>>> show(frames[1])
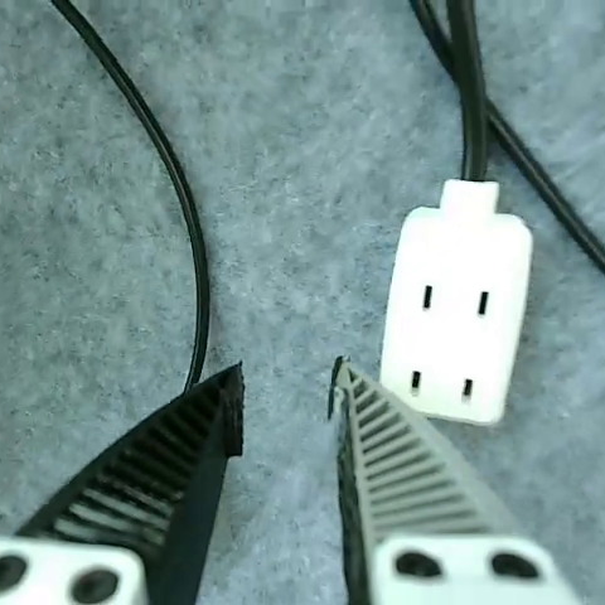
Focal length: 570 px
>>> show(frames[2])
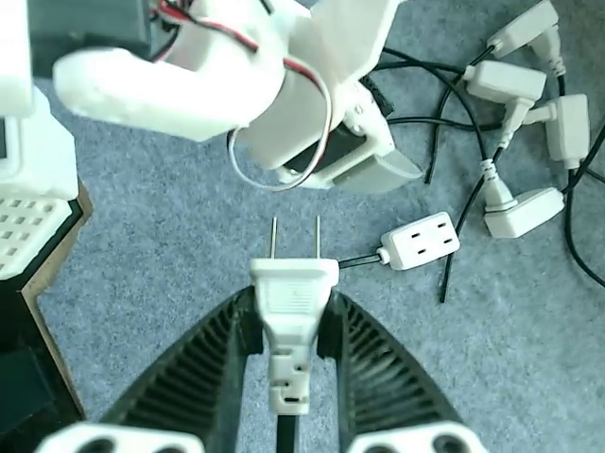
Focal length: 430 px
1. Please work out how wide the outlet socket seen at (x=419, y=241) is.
Approximately 0.029 metres
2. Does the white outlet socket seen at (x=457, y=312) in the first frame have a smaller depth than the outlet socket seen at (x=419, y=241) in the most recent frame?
Yep
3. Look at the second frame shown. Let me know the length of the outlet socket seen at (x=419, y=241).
Approximately 0.056 metres
